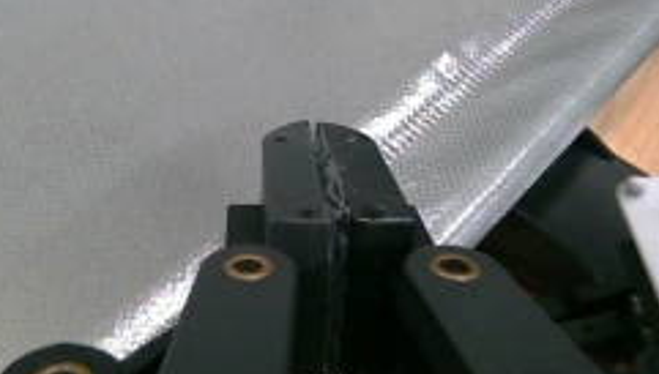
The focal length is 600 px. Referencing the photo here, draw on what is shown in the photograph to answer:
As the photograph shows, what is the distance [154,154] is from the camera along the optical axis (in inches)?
6.70

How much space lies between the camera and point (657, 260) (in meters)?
0.174

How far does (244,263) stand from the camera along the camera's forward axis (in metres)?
0.077

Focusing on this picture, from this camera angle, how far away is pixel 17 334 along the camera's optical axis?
0.133 m

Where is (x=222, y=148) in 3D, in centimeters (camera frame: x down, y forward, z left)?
(-1.1, 17.5, 3.2)

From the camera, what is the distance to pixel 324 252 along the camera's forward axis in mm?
85

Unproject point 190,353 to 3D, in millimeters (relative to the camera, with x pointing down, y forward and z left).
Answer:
(17, 61, 15)

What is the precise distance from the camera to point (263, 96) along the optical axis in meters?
0.185

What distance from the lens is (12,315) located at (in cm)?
13.7

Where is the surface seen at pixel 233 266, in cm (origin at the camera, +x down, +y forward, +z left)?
(1.0, 7.7, 1.3)

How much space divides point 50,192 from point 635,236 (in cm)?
16.6

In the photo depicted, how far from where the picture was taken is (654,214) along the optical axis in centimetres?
18.0

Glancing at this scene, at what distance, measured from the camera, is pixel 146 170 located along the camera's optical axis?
0.549 ft

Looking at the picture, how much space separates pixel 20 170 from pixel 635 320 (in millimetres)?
205
